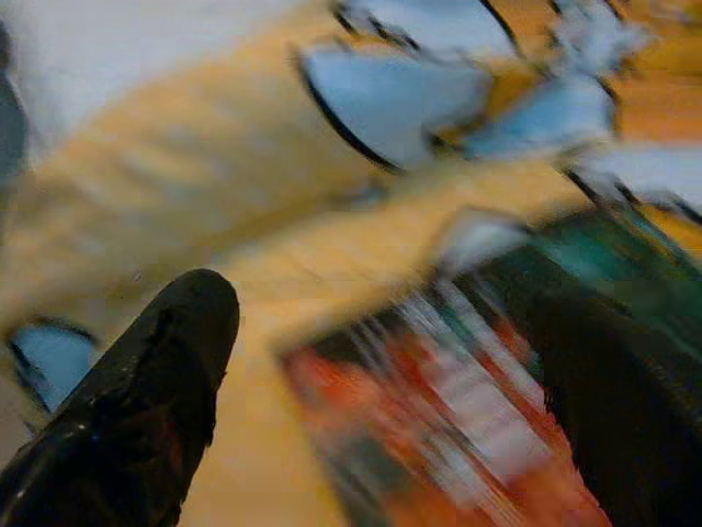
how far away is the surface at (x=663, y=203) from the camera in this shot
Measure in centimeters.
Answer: 25.5 cm.
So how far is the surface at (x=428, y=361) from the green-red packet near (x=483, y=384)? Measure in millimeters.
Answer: 25 mm.
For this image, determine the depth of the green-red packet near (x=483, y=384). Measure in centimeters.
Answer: 19.0 cm.
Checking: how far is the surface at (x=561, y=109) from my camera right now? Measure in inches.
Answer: 13.3 in.
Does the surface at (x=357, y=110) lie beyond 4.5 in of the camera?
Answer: Yes.
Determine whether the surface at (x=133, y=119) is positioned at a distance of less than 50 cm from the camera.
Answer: Yes.
